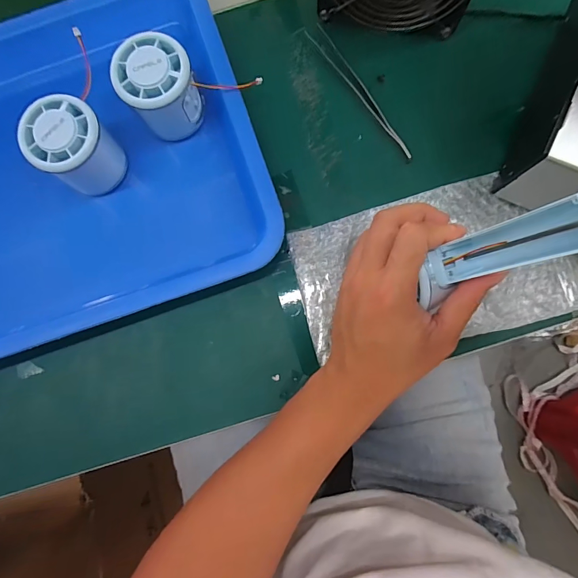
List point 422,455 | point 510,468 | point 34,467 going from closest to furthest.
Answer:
point 34,467 < point 422,455 < point 510,468

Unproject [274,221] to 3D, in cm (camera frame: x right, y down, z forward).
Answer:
(-1.1, -5.1, 29.7)

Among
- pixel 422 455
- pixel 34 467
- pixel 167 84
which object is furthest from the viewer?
pixel 422 455

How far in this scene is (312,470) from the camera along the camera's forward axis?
0.878 feet

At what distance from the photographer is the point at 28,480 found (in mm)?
316

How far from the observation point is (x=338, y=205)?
0.327 m

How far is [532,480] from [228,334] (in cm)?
101.9

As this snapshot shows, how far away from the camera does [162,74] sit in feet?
0.921

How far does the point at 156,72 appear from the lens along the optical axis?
0.918ft

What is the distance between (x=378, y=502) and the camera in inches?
13.96

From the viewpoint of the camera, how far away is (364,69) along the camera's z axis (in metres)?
0.334

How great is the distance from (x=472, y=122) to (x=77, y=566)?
683 mm

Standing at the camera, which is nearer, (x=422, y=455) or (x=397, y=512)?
(x=397, y=512)

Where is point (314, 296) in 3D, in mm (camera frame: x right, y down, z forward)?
(20, 6, 320)

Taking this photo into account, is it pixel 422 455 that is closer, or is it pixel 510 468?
pixel 422 455

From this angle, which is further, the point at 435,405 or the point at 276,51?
the point at 435,405

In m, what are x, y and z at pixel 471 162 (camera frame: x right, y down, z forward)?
(0.151, -0.105, 0.324)

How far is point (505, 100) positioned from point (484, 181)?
0.254 ft

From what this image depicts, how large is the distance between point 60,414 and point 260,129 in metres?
0.292

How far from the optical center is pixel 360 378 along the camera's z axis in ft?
0.846

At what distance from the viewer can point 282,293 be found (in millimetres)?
323

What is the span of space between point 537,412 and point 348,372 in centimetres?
91.8

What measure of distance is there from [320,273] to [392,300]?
0.093 m
